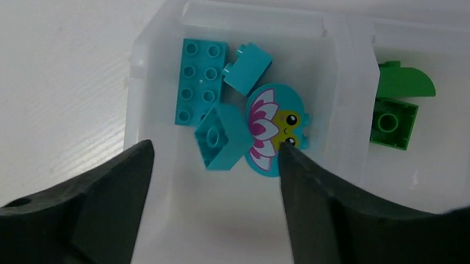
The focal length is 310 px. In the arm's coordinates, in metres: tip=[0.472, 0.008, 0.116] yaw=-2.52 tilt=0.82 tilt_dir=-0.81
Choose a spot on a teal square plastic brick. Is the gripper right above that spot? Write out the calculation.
Teal square plastic brick: pixel (223, 136)
Spot straight below the gripper: (226, 138)
Error right in the image ≈ -0.002 m
Error up in the image ≈ 0.000 m
Image right, in the arm's axes = (cos(yaw), sin(yaw)) = (cos(-2.52), sin(-2.52)) = (-0.813, -0.582)
Image up, in the arm's axes = (-sin(yaw), cos(yaw)) = (0.582, -0.813)
Move = error right * image right + error up * image up = -0.002 * (-0.813, -0.582) + 0.000 * (0.582, -0.813) = (0.002, 0.001) m
New position = tip + move = (0.472, 0.008) + (0.002, 0.001) = (0.474, 0.009) m
Length of the move = sqrt(0.002^2 + 0.001^2) = 0.002 m
Lined up (within 0.02 m)? 0.002 < 0.02, so yes
